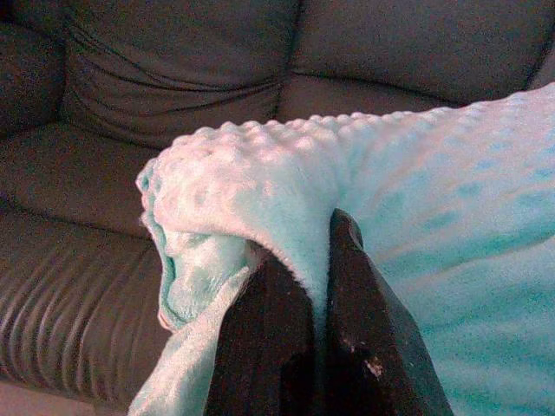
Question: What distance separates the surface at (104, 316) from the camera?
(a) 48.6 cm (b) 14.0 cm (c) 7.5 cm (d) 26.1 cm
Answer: a

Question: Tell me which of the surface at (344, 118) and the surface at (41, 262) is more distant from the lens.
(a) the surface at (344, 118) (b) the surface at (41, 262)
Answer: b

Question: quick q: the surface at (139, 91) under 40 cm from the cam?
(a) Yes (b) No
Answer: b

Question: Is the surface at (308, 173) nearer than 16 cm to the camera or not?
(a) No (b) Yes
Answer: b

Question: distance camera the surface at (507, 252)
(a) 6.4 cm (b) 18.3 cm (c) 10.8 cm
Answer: c

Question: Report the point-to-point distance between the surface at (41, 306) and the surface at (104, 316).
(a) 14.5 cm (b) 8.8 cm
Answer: b

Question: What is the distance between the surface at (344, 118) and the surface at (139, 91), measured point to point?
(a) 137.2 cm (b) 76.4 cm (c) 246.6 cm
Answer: b

